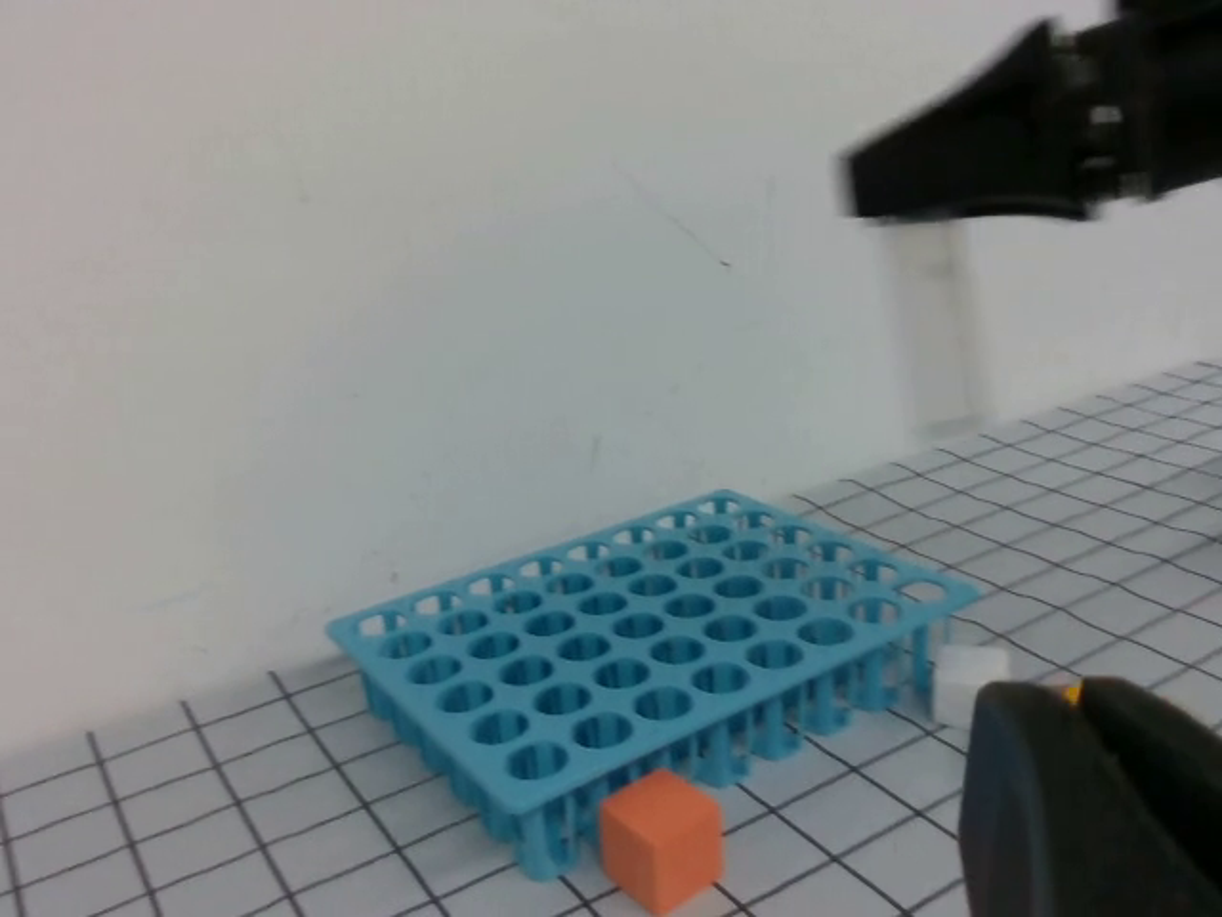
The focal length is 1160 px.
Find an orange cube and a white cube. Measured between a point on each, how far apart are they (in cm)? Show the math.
Orange cube: pixel (659, 826), depth ≈ 45.2 cm
White cube: pixel (965, 669), depth ≈ 56.1 cm
Gap across the image ≈ 15.7 cm
Depth gap = 56.1 - 45.2 = 10.9 cm
Distance = √(gap across the image² + depth gap²) = √(15.7² + 10.9²) = 19.1 cm
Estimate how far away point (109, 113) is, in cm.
54.3
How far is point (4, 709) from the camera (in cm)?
59.1
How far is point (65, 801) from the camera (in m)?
0.551
